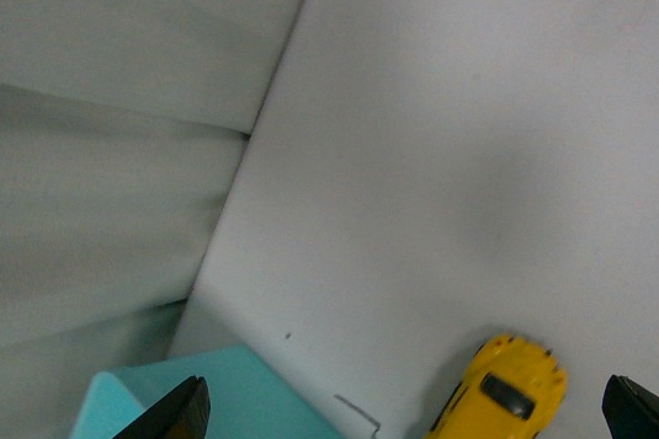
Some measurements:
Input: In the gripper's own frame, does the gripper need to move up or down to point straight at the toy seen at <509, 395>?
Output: down
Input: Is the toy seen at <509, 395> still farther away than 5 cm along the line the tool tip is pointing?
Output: yes
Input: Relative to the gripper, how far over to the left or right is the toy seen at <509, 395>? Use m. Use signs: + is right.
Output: +0.063
